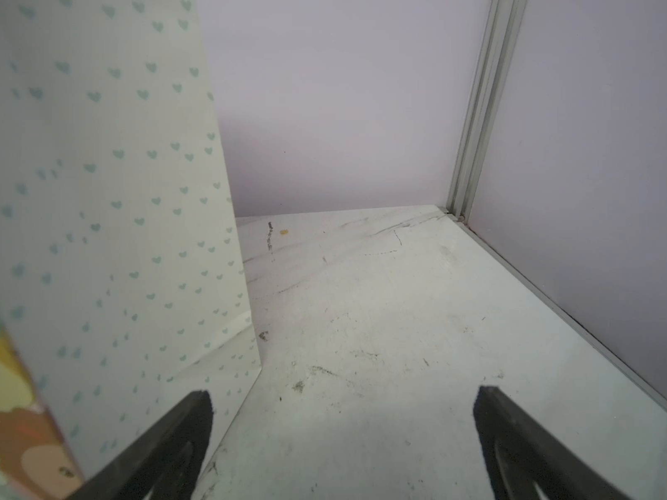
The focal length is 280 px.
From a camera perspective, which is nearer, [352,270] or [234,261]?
[234,261]

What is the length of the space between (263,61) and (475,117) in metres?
0.316

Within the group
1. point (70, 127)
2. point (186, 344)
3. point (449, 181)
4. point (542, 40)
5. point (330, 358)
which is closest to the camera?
point (70, 127)

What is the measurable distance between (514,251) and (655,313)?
16.6 centimetres

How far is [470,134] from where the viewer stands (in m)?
0.432

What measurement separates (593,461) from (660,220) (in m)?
0.210

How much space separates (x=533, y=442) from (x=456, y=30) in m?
0.467

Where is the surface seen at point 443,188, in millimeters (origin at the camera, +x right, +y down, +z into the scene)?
(197, -105, 497)

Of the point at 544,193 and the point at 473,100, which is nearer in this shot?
the point at 544,193

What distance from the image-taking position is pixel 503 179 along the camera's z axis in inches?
16.27

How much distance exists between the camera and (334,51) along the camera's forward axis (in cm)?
36.1

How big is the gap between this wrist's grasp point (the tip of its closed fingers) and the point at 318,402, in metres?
0.118

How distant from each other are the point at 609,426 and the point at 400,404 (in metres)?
0.142

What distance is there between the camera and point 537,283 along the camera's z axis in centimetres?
37.4

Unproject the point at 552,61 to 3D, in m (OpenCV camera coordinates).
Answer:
(0.263, -0.212, 0.323)

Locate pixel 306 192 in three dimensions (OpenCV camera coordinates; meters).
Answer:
(-0.044, -0.088, 0.451)

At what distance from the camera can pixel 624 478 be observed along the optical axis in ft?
0.546

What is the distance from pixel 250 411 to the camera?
19.5cm

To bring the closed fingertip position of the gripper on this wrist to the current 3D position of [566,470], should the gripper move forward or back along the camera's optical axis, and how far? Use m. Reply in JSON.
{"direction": "back", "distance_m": 0.037}

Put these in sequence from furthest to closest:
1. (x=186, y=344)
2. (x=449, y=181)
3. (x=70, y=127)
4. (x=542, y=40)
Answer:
(x=449, y=181)
(x=542, y=40)
(x=186, y=344)
(x=70, y=127)

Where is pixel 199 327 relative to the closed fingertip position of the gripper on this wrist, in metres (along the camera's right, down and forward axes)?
(-0.077, -0.007, 0.065)

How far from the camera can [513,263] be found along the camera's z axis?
409 mm

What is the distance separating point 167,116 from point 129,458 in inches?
4.32

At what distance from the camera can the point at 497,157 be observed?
420mm

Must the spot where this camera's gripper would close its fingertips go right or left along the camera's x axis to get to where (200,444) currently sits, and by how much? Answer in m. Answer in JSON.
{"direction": "left", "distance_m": 0.044}

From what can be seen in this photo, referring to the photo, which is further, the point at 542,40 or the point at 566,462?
the point at 542,40

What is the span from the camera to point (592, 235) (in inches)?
11.83
